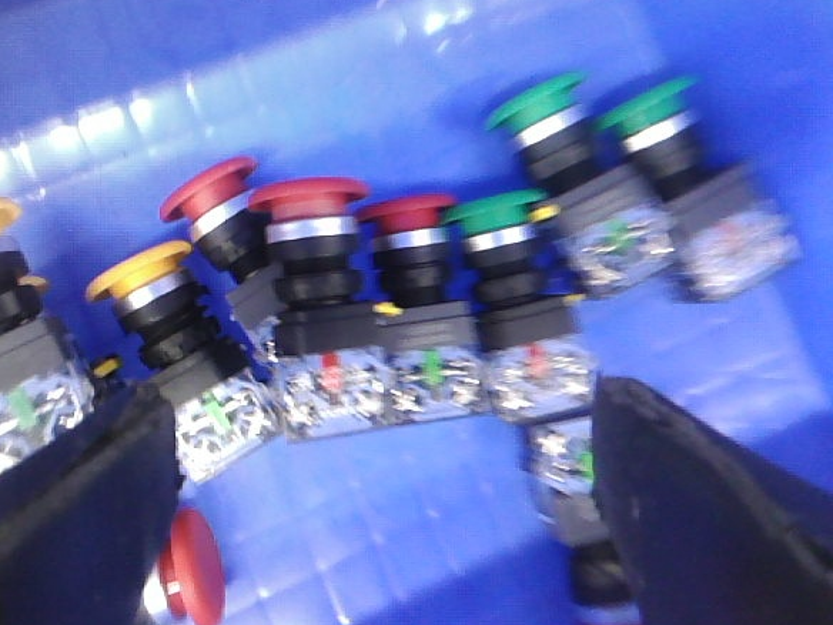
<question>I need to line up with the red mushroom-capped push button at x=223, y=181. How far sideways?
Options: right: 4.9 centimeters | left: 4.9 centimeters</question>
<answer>left: 4.9 centimeters</answer>
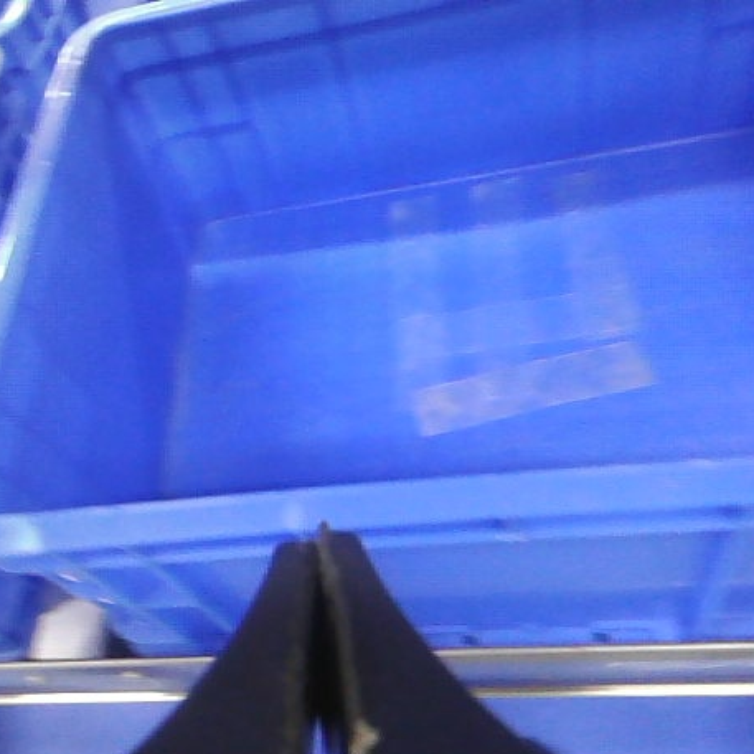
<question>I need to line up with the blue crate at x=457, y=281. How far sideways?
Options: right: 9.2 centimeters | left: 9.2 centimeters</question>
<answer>right: 9.2 centimeters</answer>
